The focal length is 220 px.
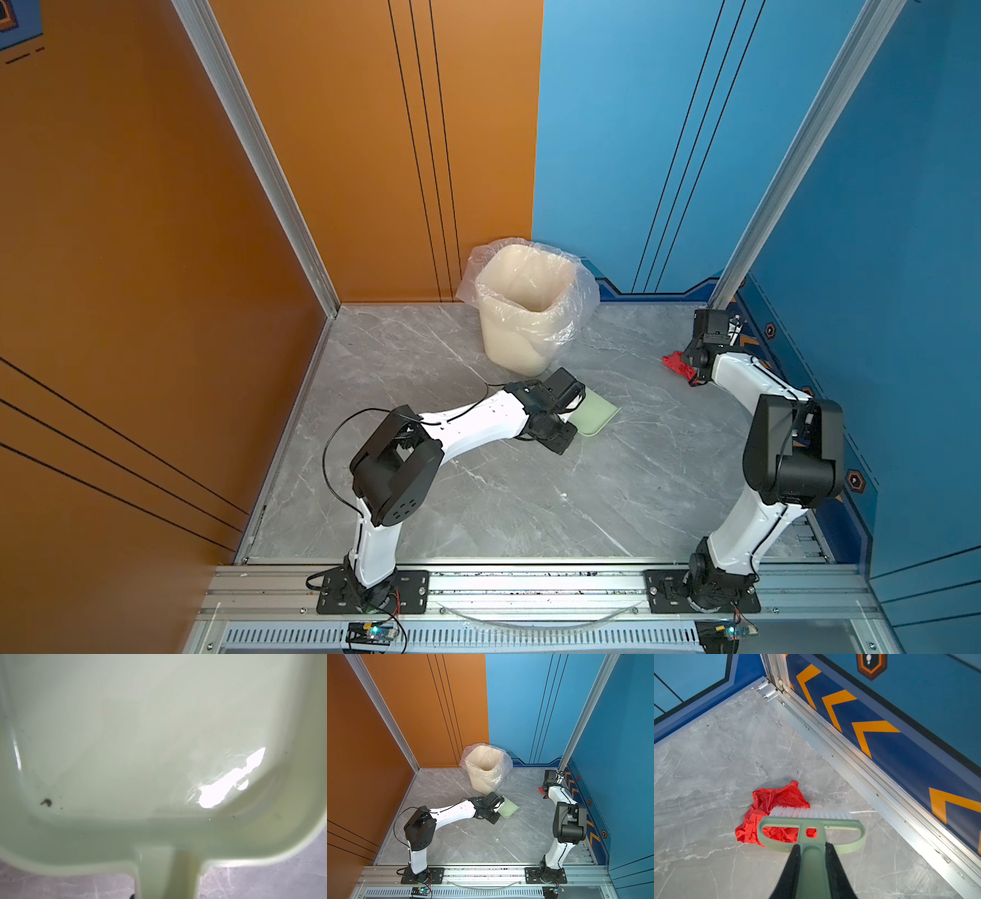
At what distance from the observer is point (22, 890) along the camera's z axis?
0.138m

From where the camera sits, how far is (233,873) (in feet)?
0.517

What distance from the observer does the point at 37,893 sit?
139 millimetres

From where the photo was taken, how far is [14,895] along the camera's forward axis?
137 millimetres

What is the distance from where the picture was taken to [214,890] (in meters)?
0.155

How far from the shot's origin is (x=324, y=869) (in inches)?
6.62

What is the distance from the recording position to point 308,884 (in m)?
0.166

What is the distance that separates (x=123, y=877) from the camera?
14.6cm

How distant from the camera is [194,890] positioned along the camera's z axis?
7.0cm
